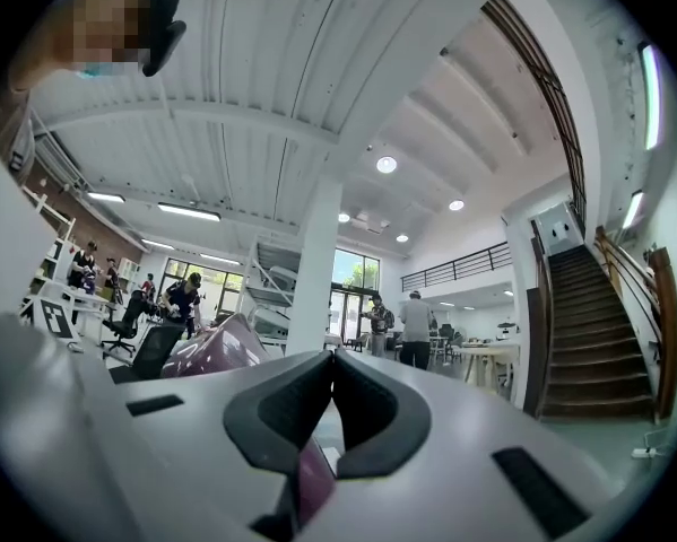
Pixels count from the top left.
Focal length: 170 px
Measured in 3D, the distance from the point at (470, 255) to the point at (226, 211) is 7.23 meters.
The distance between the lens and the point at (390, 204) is 6.30 meters.
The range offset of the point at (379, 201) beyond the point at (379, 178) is 0.83 meters.
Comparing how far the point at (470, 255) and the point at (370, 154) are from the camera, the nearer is the point at (370, 154).
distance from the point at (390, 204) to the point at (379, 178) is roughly 1.30 meters
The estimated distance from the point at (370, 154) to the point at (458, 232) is 4.43 meters.
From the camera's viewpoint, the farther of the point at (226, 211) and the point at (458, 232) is the point at (458, 232).
